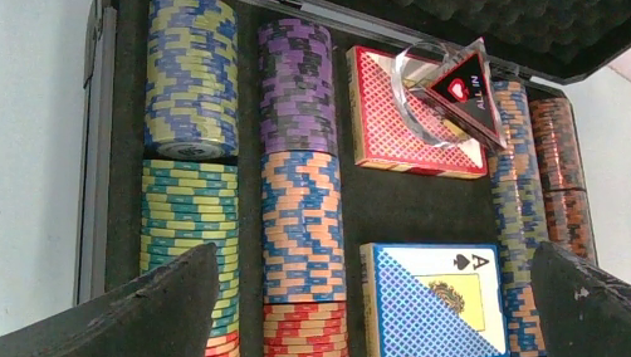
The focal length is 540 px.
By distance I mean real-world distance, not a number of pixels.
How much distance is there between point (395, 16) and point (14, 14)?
19.1cm

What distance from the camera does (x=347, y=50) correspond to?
0.963ft

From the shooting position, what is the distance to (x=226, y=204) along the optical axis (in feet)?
0.742

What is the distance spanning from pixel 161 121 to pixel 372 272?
117mm

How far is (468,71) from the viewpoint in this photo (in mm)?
306

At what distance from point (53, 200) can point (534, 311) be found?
0.260 m

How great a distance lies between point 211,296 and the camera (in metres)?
0.147

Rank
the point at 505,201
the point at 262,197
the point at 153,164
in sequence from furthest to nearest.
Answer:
the point at 505,201 → the point at 262,197 → the point at 153,164

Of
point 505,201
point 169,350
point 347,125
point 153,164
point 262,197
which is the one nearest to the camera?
point 169,350

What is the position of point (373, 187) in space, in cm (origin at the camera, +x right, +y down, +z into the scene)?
(3.1, 0.5, 28.3)

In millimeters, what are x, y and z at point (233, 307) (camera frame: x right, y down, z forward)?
(-32, 52, 221)

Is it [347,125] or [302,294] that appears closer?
[302,294]

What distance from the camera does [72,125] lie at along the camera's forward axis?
26.6cm

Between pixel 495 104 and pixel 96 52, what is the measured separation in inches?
8.29

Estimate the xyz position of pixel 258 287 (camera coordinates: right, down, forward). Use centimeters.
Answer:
(-2.4, 4.7, 23.7)

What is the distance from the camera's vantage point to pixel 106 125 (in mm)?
225

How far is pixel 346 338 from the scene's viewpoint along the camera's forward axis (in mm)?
242

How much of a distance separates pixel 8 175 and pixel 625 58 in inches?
21.80

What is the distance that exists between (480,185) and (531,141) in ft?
0.161

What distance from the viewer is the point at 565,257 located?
120 mm

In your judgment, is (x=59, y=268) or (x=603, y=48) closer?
(x=59, y=268)

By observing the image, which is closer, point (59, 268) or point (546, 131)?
point (59, 268)

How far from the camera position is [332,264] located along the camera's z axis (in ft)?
0.792
